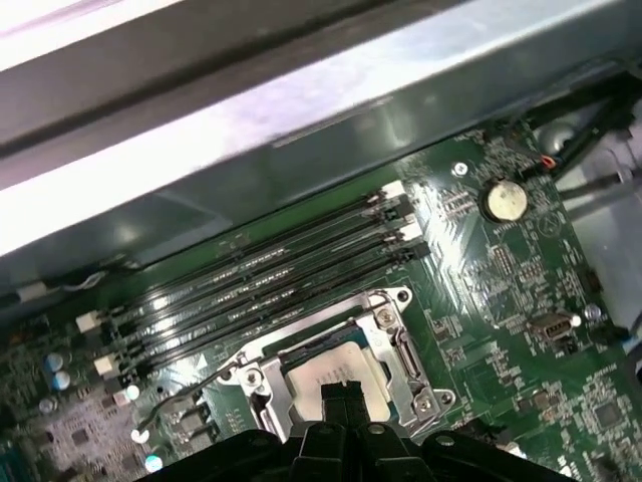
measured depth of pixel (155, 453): 18.2cm
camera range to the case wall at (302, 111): 4.6cm
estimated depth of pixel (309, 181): 16.2cm
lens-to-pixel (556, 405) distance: 20.1cm
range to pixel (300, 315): 19.3cm
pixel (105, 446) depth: 18.8cm
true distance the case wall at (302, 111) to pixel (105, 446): 20.6cm
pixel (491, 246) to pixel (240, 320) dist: 13.0cm
